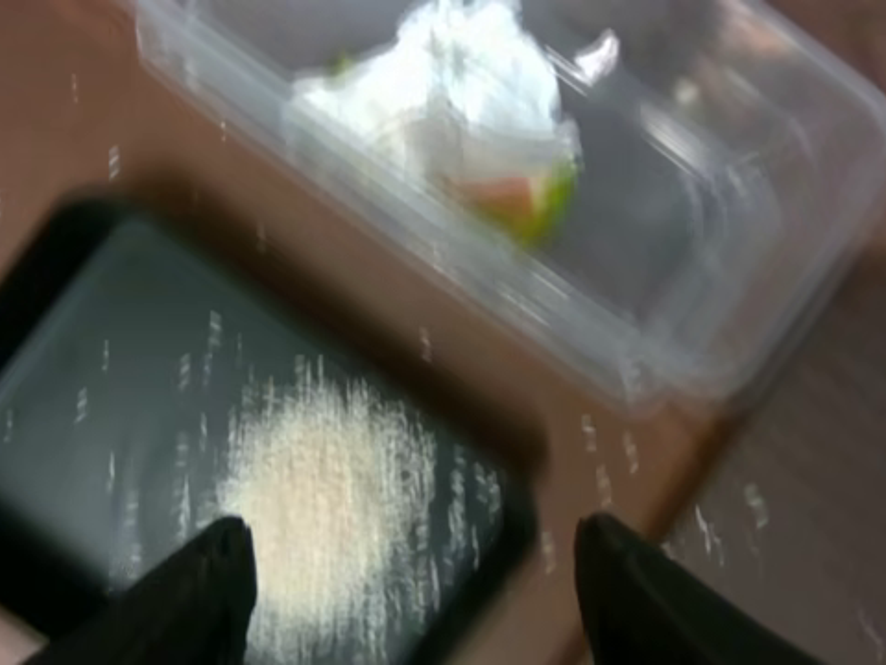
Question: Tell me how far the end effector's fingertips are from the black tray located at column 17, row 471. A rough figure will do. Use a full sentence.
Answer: The gap between the jaw tips and the black tray located at column 17, row 471 is about 29 cm.

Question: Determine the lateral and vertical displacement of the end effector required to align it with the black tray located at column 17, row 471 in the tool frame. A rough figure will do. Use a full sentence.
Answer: Aligning the claw with the black tray located at column 17, row 471 in the tool frame takes 20 cm left and 13 cm down.

